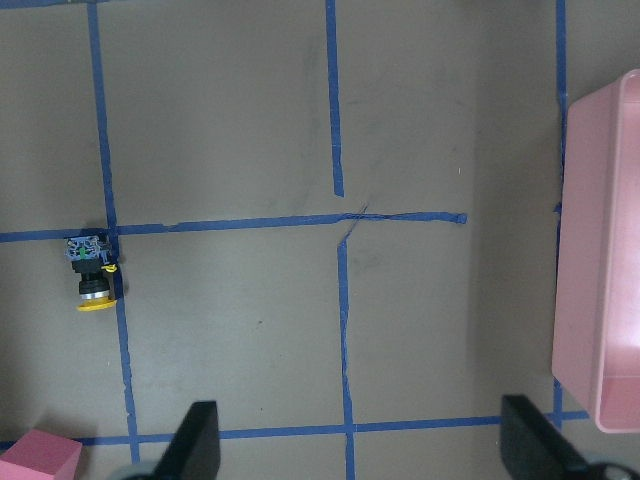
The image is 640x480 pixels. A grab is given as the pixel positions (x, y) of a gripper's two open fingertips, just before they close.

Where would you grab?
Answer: [[88, 228], [107, 310]]

